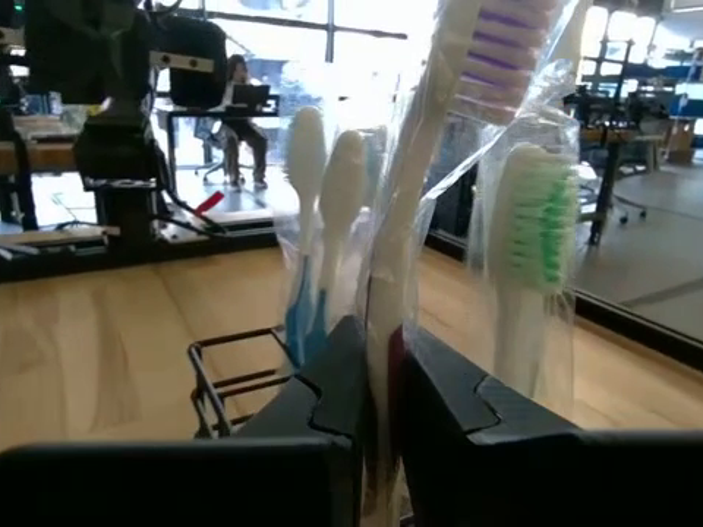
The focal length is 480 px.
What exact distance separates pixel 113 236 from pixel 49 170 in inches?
36.71

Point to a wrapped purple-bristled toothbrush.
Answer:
(451, 101)

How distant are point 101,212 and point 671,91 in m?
4.888

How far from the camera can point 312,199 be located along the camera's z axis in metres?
0.164

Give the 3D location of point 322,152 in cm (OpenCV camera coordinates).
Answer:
(-1.0, -3.7, 15.9)

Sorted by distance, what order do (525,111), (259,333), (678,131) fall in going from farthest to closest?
(678,131) > (259,333) > (525,111)

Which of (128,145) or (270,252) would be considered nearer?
(128,145)

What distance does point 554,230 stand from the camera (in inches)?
3.98

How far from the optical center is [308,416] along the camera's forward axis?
0.062 meters

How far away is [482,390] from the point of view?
7.1cm

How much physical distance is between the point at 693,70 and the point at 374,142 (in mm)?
5090

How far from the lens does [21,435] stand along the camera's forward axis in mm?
281

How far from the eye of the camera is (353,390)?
7.0 centimetres

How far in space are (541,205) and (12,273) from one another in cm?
53.7

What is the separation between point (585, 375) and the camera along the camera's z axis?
0.386 metres

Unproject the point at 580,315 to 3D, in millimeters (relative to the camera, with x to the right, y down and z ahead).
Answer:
(228, 52, 482)

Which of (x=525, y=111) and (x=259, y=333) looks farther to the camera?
(x=259, y=333)

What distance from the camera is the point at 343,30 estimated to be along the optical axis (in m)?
4.518
